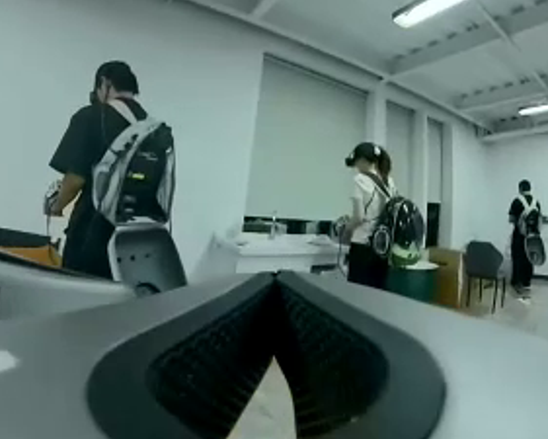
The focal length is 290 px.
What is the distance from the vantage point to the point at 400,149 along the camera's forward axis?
358.7 cm

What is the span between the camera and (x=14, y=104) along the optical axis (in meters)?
1.538

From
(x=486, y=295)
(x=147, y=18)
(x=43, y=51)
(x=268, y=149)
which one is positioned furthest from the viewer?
(x=486, y=295)

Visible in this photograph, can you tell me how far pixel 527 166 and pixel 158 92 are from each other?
16.684 feet

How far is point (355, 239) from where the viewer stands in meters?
1.921

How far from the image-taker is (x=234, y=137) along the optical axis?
7.808 feet

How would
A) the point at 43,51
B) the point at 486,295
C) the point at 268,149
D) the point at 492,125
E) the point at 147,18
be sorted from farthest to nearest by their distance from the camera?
the point at 492,125, the point at 486,295, the point at 268,149, the point at 147,18, the point at 43,51

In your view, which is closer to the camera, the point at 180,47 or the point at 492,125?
the point at 180,47

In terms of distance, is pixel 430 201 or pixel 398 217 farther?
pixel 430 201

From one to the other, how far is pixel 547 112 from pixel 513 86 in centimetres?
101.0

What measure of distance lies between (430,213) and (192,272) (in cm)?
335.9

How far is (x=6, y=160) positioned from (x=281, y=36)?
256.1 centimetres

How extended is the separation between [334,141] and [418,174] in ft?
4.760

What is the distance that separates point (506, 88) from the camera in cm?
294.0

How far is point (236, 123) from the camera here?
237.5cm

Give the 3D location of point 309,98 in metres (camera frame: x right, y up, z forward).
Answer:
(0.367, 1.224, 2.824)

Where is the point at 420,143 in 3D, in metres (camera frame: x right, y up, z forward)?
(1.978, 0.939, 3.629)

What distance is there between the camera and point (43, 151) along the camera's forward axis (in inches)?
66.97

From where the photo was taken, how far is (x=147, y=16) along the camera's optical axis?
1857mm

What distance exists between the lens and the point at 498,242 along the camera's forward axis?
4154 millimetres

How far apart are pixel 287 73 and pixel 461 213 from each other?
3320mm

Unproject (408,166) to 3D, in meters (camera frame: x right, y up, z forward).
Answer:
(1.798, 0.635, 3.699)
